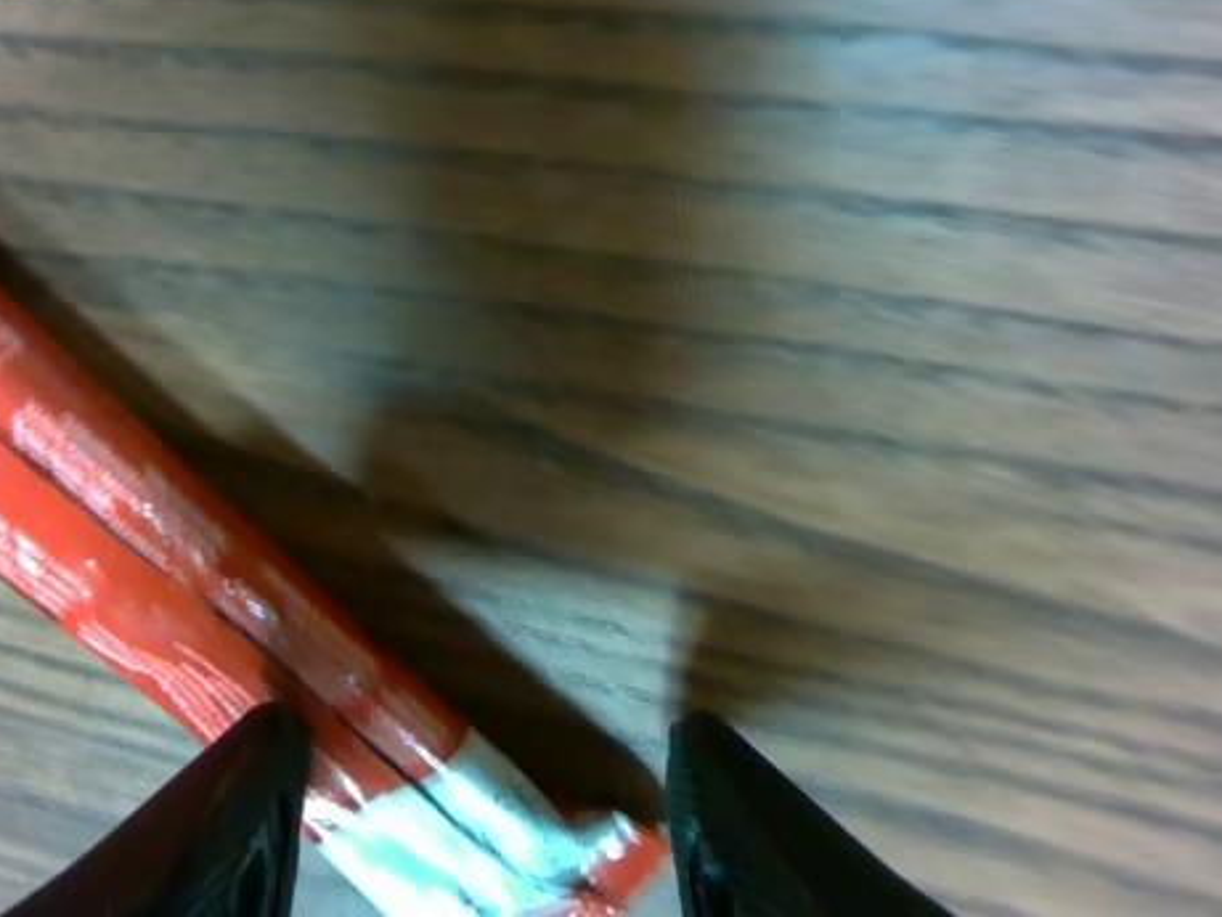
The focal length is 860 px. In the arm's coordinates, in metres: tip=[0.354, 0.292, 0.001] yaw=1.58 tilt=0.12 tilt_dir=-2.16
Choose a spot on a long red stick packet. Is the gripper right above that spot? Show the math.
Long red stick packet: pixel (433, 820)
Going straight down, the gripper lands at: (496, 721)
Gap right in the picture ≈ -0.007 m
Gap up in the picture ≈ -0.010 m
Picture right, in the arm's axes = (cos(yaw), sin(yaw)) = (cos(1.58), sin(1.58)) = (-0.009, 1.000)
Picture up, in the arm's axes = (-sin(yaw), cos(yaw)) = (-1.000, -0.009)
Move = gap right × picture right + gap up × picture up = -0.007 × (-0.009, 1.000) + (-0.010) × (-1.000, -0.009) = (0.010, -0.007) m
New position = tip + move = (0.354, 0.292) + (0.010, -0.007) = (0.364, 0.285) m
Length of the move = √(0.010² + (-0.007)²) = 0.012 m
Lined up (within 0.02 m)? 0.012 < 0.02, so yes
